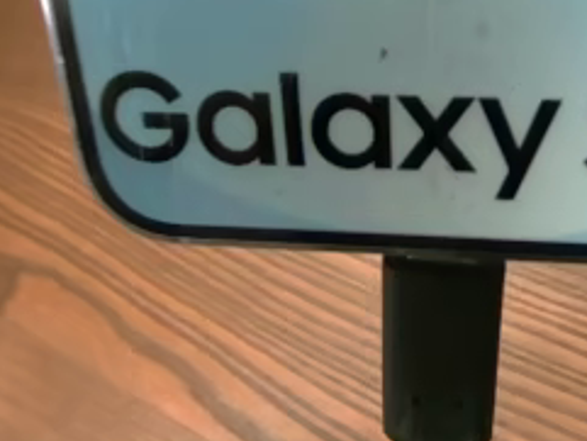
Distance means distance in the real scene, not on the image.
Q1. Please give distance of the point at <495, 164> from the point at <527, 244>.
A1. About 0.8 cm

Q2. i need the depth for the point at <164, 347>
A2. About 50.1 cm

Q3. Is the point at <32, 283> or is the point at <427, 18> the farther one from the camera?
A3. The point at <32, 283>

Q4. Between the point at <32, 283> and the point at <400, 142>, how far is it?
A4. About 56.3 cm

